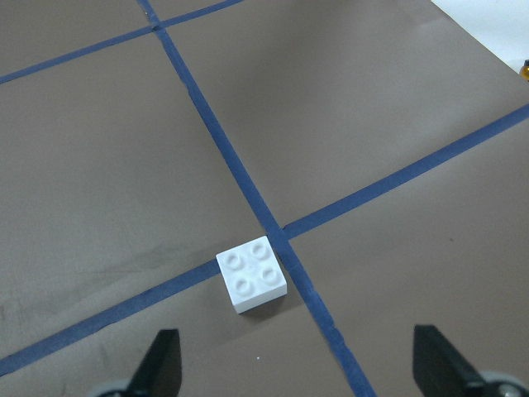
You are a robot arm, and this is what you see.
Input: Ignoring left-right and up-down, how far ahead of the fingers along the approach axis is the block? [inches]
Output: roughly 2.1 inches
Input: What lateral and vertical jog brings the TCP onto the line toward the block? [inches]
Output: 0.8 inches left / 0.3 inches up
